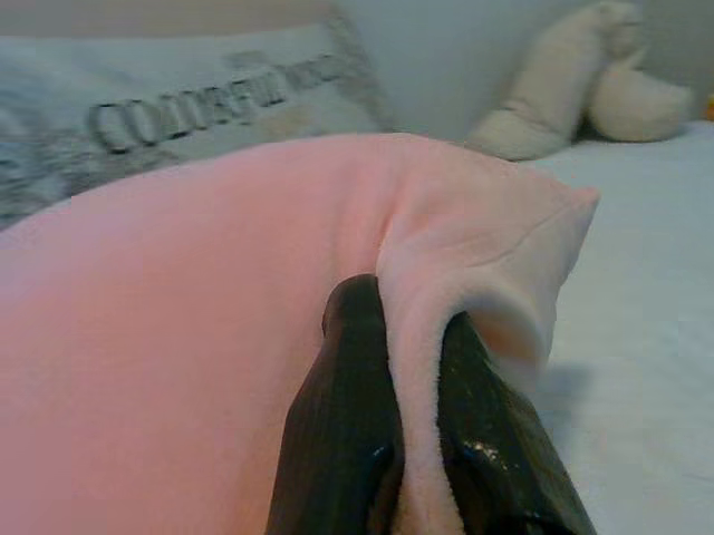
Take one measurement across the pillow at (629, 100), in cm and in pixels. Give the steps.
Actual size ≈ 18.8 cm
Opposite edges: (601, 78), (674, 134)
Size in pixels = √((674 − 601)² + (134 − 78)²) = 92 px
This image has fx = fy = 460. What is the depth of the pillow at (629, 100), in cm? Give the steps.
Depth = focal length × actual size / size in pixels = 460 × 18.8 / 92 = 94.0 cm
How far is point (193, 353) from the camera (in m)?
0.096
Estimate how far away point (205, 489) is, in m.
0.075
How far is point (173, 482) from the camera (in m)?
0.077
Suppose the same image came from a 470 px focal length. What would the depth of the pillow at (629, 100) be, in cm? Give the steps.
Depth = focal length × actual size / size in pixels = 470 × 18.8 / 92 = 96.0 cm
